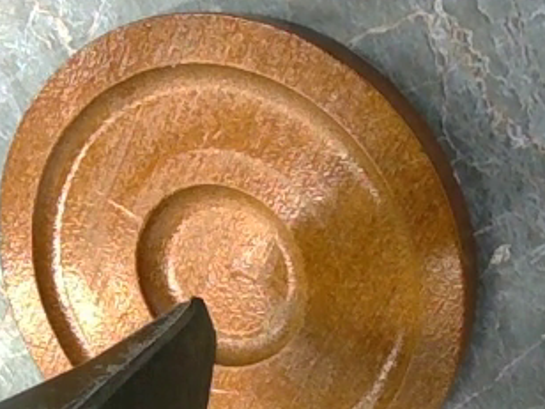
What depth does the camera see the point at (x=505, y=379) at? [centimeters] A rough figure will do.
16 cm
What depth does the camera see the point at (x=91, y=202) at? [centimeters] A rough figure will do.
18 cm
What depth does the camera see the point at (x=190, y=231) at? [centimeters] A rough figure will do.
17 cm
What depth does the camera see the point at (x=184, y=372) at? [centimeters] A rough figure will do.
13 cm
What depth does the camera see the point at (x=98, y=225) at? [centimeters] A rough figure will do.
18 cm
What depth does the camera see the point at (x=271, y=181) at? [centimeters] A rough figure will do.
16 cm
